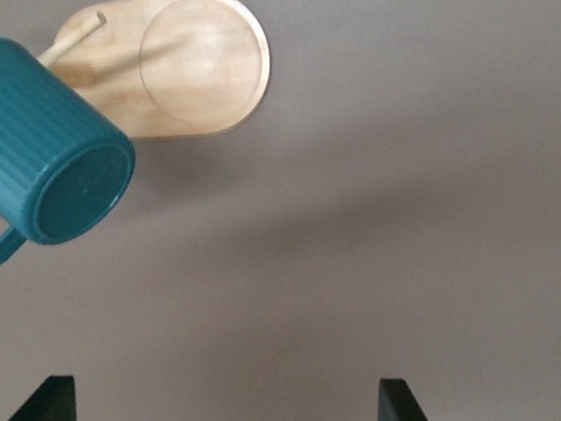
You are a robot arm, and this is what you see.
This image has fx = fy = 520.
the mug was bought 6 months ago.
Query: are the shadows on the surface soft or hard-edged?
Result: they're mostly soft, with blurry edges.
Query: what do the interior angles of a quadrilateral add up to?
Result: they add up to 360 degrees.
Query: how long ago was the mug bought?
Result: 6 months ago
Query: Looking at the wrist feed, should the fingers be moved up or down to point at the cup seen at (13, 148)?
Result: Up
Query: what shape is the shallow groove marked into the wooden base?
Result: circle
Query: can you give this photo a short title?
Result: teal mug on a wooden stand
